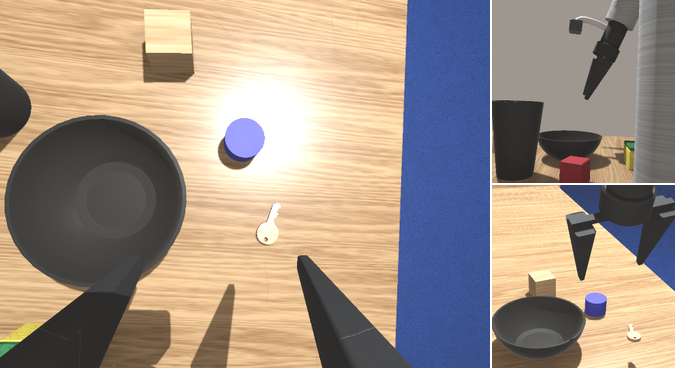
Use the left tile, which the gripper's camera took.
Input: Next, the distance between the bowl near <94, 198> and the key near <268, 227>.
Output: Estimated: 15.6 cm.
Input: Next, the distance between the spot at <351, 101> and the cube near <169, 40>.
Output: Estimated: 18.1 cm.
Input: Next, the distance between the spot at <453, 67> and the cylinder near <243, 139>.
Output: Estimated: 143.7 cm.
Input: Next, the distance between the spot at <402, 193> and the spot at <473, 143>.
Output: Estimated: 40.7 cm.
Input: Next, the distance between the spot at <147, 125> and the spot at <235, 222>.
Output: Estimated: 12.0 cm.
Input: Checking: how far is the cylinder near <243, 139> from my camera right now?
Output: Depth: 24.2 cm.
